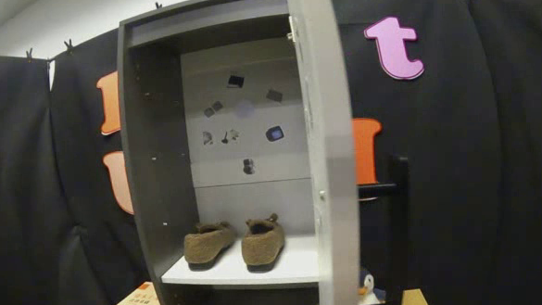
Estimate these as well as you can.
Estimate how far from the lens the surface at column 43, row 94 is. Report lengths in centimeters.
About 110.7 cm
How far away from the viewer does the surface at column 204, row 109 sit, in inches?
About 31.4 in
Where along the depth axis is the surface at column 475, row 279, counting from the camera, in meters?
About 0.799 m
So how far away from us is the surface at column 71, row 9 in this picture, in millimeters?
About 1224 mm
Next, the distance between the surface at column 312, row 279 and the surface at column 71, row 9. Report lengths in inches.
About 72.3 in
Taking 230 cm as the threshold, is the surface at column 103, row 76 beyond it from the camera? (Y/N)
N
